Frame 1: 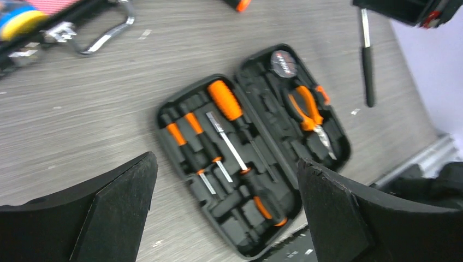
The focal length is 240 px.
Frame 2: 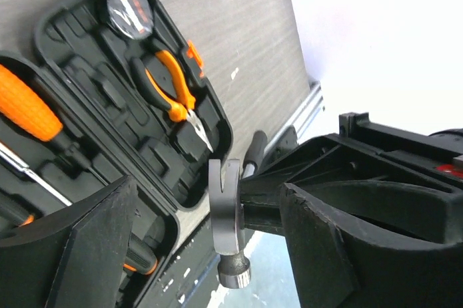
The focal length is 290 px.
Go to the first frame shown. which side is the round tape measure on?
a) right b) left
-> b
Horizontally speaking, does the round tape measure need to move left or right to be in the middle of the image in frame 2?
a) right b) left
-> a
